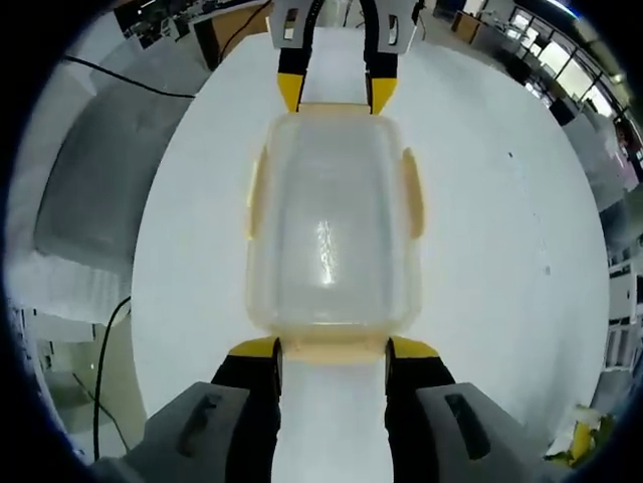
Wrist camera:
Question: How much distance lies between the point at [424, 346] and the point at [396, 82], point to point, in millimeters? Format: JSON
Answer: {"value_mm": 180}

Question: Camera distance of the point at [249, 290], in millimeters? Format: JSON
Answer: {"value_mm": 192}

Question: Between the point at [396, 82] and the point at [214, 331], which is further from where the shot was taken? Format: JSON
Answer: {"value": "point at [214, 331]"}

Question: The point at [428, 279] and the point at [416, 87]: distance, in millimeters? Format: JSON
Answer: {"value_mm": 335}

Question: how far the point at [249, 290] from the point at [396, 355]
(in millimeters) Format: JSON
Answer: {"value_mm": 153}

